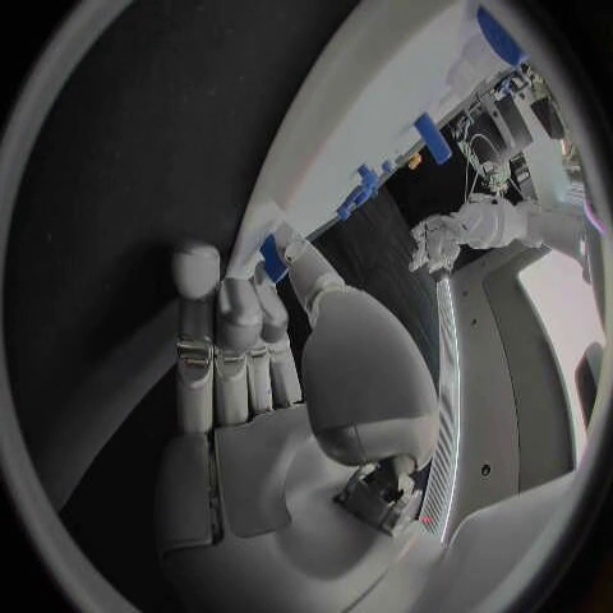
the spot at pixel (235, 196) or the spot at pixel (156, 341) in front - The spot at pixel (235, 196)
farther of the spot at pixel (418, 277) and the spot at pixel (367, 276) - The spot at pixel (418, 277)
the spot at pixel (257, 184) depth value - 8 cm
